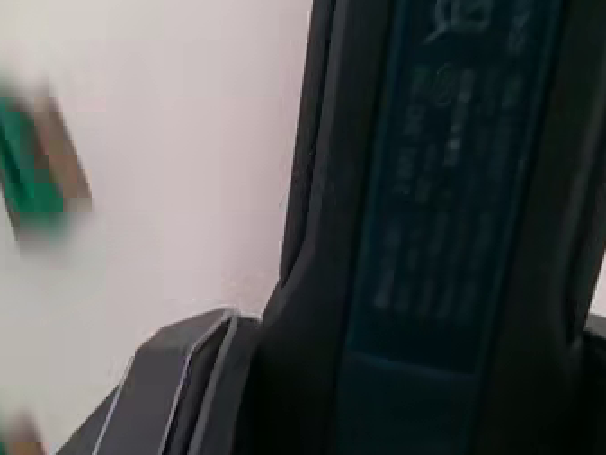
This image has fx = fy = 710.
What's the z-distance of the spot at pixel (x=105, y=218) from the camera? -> 22 centimeters.
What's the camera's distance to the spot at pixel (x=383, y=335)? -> 7 centimeters.
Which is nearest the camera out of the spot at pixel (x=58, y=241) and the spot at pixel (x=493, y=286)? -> The spot at pixel (x=493, y=286).
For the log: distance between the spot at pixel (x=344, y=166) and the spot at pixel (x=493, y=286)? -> 2 centimeters.
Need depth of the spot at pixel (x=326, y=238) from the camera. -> 7 centimeters.
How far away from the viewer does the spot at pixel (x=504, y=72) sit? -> 6 centimeters.
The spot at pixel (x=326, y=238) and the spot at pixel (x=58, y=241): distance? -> 17 centimeters.
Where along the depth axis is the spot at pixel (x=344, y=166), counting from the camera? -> 7 centimeters.
